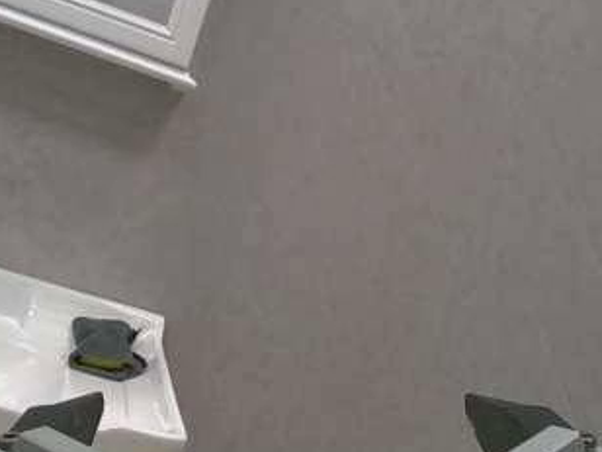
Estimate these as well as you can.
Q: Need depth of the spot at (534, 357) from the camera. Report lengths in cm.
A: 124.9 cm
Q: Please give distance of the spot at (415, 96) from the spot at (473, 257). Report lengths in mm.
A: 264 mm
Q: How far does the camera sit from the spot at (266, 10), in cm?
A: 107.3 cm
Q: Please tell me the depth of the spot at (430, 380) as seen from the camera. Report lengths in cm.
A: 121.1 cm
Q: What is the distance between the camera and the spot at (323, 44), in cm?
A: 109.8 cm
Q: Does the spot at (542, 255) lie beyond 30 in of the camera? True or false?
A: true
